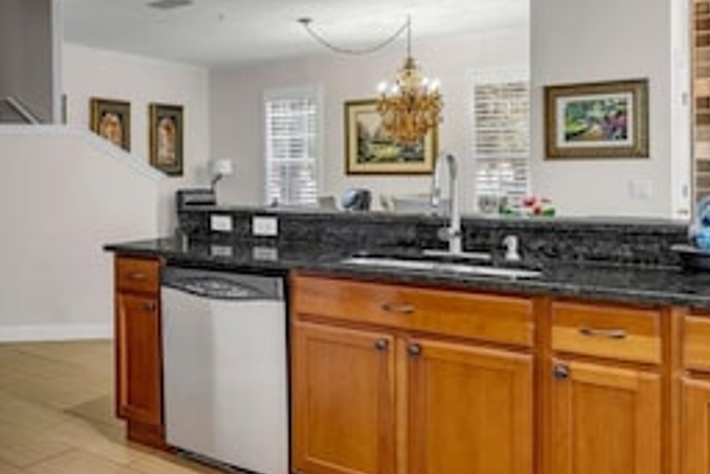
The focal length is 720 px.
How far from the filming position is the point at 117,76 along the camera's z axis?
346 inches

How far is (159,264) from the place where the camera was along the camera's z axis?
118 inches

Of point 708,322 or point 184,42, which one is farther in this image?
point 184,42

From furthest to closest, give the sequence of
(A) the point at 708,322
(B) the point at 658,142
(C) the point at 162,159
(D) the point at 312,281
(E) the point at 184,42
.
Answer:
1. (C) the point at 162,159
2. (E) the point at 184,42
3. (B) the point at 658,142
4. (D) the point at 312,281
5. (A) the point at 708,322

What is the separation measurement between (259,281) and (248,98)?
770 centimetres

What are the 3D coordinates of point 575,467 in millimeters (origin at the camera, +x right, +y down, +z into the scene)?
(571, 641, 2395)

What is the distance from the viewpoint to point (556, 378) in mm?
2384

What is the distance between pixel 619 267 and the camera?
2801 millimetres

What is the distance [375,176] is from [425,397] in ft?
22.5

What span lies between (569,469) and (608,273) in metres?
0.65

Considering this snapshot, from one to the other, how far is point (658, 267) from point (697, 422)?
656 mm

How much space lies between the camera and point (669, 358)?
2.26 metres

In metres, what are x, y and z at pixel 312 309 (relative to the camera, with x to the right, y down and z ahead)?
(-0.19, 0.25, 2.70)

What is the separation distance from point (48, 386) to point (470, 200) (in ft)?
18.5

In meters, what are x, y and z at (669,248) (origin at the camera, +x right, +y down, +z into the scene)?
(0.96, 0.02, 2.76)

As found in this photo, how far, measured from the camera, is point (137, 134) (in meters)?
9.16

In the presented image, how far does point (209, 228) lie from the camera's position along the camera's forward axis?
3.60 m

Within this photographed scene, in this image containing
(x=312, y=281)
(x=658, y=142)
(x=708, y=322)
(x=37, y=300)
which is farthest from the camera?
(x=658, y=142)

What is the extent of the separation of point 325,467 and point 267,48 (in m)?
6.94

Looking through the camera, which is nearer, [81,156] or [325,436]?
[325,436]

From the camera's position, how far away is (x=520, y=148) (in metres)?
8.47

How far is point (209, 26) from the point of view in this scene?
287 inches

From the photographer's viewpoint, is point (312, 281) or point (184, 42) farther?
point (184, 42)
